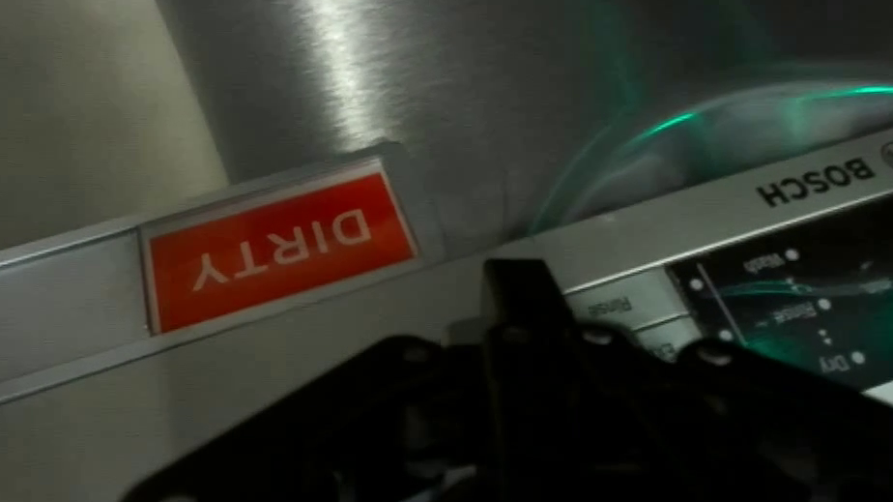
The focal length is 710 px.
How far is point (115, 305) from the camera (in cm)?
20.2
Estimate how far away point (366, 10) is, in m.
0.284
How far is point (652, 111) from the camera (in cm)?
23.7
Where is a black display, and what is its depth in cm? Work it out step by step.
Position in the image: (872, 307)
Edges: (835, 217), (886, 381)
Size in the image = √((886 − 835)² + (381 − 217)²) = 172 px
Actual size ≈ 4.5 cm
Distance = focal length × actual size ÷ size in the image = 710 × 4.5 ÷ 172 = 18.6 cm
